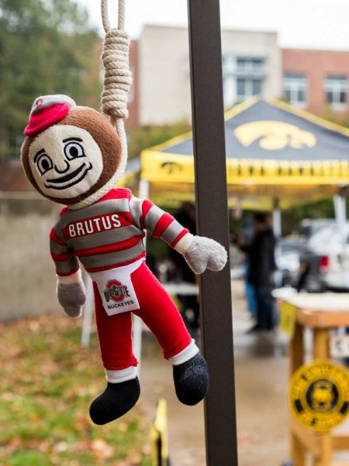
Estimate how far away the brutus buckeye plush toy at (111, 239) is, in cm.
65.9
